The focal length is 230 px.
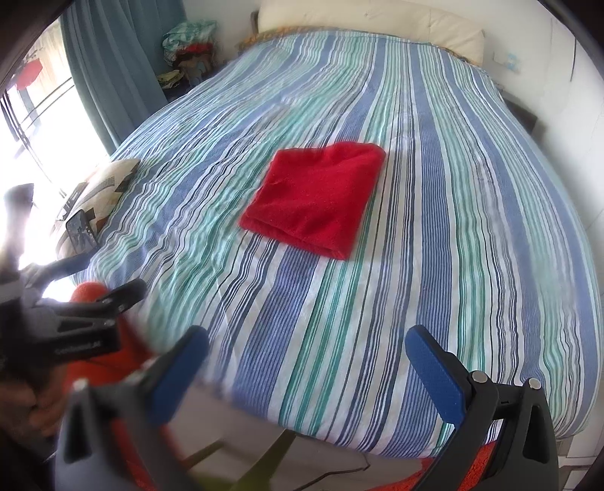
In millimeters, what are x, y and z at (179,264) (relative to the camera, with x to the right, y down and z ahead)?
(-206, 10, 343)

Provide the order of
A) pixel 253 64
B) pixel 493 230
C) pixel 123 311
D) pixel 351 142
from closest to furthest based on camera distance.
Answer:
1. pixel 123 311
2. pixel 493 230
3. pixel 351 142
4. pixel 253 64

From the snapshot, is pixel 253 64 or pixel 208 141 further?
pixel 253 64

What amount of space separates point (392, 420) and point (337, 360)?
10.0 centimetres

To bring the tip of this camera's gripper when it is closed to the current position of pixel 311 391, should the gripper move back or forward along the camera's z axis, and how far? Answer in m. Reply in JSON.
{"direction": "forward", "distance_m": 0.098}

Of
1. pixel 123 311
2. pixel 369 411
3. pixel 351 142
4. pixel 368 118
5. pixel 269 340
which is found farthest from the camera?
pixel 368 118

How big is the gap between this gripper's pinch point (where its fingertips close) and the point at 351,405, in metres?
0.159

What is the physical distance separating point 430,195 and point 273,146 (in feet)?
1.158

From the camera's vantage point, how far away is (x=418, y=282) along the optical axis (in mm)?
285

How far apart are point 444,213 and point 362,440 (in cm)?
36.3

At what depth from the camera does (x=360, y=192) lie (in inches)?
13.51

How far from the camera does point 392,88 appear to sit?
2.305ft

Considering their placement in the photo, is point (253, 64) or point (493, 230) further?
point (253, 64)

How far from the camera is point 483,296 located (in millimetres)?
263

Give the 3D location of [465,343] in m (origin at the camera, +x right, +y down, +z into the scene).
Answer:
(0.214, 0.113, 0.236)

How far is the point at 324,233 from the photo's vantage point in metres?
0.313

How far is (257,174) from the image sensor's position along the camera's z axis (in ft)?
1.436

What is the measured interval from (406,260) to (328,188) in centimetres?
15.8

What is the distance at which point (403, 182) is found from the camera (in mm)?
382

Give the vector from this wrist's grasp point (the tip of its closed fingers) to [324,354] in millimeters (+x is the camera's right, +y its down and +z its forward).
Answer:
(22, 74, 121)

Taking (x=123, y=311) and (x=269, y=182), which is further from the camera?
(x=269, y=182)

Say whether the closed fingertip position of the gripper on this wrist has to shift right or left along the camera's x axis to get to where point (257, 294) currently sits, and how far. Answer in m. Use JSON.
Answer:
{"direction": "left", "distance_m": 0.063}

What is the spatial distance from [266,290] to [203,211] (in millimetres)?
210

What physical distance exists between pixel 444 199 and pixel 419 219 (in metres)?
0.085

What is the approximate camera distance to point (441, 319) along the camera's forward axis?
258mm

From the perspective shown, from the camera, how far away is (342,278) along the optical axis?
0.300m

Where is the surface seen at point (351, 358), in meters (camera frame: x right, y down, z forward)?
(0.054, 0.115, 0.243)
